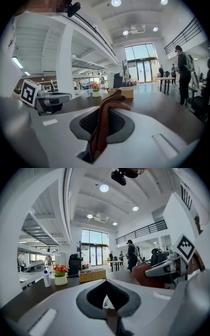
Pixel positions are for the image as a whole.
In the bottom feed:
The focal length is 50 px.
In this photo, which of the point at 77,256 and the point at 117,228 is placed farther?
the point at 117,228

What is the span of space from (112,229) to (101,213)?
2.565 metres

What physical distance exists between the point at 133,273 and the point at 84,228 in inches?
251.58

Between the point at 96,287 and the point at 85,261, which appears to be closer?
the point at 96,287

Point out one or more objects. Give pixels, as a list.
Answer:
- mug (106, 302)

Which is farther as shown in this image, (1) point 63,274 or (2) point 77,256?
(2) point 77,256

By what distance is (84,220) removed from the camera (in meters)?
5.092

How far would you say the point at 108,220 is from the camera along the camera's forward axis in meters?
5.501

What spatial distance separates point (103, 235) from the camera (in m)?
6.618

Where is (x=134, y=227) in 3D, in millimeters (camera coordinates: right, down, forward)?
(2946, -2444, 4643)

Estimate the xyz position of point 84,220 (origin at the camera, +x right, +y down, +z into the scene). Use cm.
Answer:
(-225.5, -350.0, 507.0)

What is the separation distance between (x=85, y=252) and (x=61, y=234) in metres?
2.890

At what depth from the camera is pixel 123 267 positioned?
15.300 ft

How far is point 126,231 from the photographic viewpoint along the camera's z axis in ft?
18.443

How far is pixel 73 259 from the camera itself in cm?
145.9

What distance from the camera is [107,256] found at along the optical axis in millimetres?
6375

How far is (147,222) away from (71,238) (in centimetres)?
662.8

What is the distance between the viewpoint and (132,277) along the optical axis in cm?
52.9
